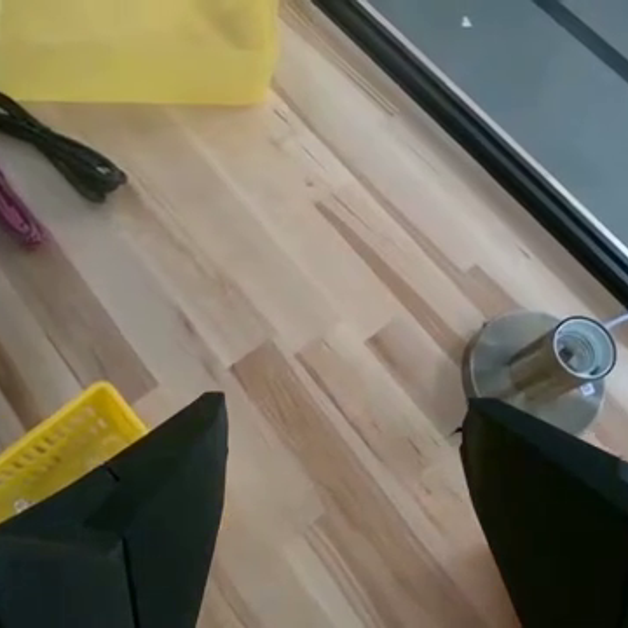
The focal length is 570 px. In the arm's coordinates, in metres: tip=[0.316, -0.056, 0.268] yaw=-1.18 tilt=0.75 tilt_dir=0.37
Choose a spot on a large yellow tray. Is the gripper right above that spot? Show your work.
Large yellow tray: at (105, 44)
Spot straight below the gripper: (303, 510)
Offset right in the image ≈ -0.154 m
Offset up in the image ≈ 0.335 m
Image right, in the arm's axes = (cos(yaw), sin(yaw)) = (cos(-1.18), sin(-1.18)) = (0.381, -0.925)
Image up, in the arm's axes = (-sin(yaw), cos(yaw)) = (0.925, 0.381)
Move = offset right · image right + offset up · image up = -0.154 · (0.381, -0.925) + 0.335 · (0.925, 0.381) = (0.251, 0.270) m
New position = tip + move = (0.316, -0.056) + (0.251, 0.270) = (0.567, 0.214) m
Distance to move = √(0.251² + 0.270²) = 0.369 m
Lined up (within 0.02 m)? 0.369 ≥ 0.02, so no
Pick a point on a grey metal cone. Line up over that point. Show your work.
Grey metal cone: at (541, 356)
Spot straight below the gripper: (303, 510)
Offset right in the image ≈ 0.152 m
Offset up in the image ≈ 0.091 m
Image right, in the arm's axes = (cos(yaw), sin(yaw)) = (cos(-1.18), sin(-1.18)) = (0.381, -0.925)
Image up, in the arm's axes = (-sin(yaw), cos(yaw)) = (0.925, 0.381)
Move = offset right · image right + offset up · image up = 0.152 · (0.381, -0.925) + 0.091 · (0.925, 0.381) = (0.142, -0.106) m
New position = tip + move = (0.316, -0.056) + (0.142, -0.106) = (0.458, -0.162) m
Distance to move = √(0.142² + (-0.106)²) = 0.177 m
Lined up to begin with (within 0.02 m)? 0.177 ≥ 0.02, so no
